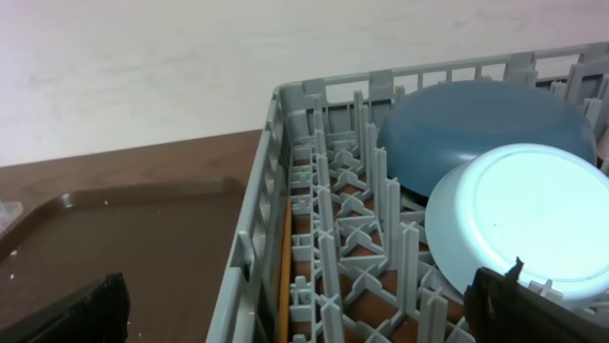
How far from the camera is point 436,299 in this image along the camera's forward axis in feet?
0.563

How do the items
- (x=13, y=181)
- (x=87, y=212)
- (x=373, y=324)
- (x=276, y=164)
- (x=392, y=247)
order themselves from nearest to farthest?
1. (x=373, y=324)
2. (x=392, y=247)
3. (x=276, y=164)
4. (x=87, y=212)
5. (x=13, y=181)

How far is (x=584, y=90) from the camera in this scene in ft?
1.511

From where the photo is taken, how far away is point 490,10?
0.534m

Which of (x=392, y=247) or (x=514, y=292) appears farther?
(x=392, y=247)

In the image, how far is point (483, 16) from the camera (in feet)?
1.767

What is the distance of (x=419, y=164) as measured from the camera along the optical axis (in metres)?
0.310

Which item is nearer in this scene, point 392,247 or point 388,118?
point 392,247

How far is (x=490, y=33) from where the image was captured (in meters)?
0.550

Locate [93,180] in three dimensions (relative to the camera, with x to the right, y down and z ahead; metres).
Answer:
(-0.330, 0.013, 0.526)

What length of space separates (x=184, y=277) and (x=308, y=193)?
0.537 feet

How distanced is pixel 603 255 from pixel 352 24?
0.451m

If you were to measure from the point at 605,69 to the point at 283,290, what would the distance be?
1.580 feet

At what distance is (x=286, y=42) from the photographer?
0.546m

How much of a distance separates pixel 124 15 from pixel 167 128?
0.187m

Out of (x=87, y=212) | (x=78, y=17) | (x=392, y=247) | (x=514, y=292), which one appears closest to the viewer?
(x=514, y=292)

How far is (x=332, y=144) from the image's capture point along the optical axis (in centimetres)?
49.6

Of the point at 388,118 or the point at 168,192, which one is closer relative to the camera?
the point at 388,118

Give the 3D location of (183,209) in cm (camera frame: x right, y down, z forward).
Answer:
(-15.1, 4.8, 42.4)

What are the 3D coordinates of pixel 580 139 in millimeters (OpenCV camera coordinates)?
(222, -26, 284)

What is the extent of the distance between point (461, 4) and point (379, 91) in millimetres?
194

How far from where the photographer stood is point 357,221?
1.140ft

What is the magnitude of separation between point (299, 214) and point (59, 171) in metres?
0.457
